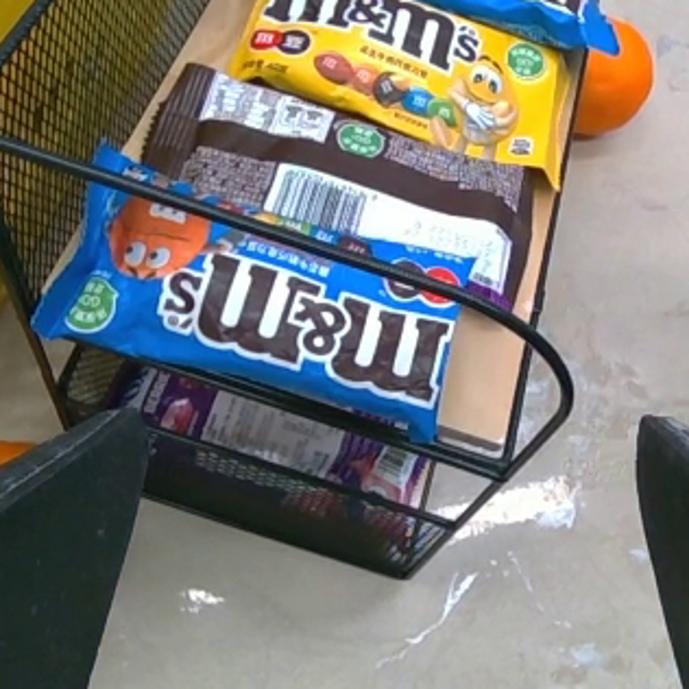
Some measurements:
Which way in the image should the yellow packet near (x=336, y=40) be dragged so it ends up nearer the orange near (x=618, y=88), left or right?
Answer: Right
If the camera faces along -z, as in OpenGL, which would have the larger z coordinate, the orange near (x=618, y=88) or the yellow packet near (x=336, y=40)?
Answer: The yellow packet
After the wrist spins the camera 180 degrees about its viewing axis, where does the orange near (x=618, y=88) appear, right or left?
Answer: Left
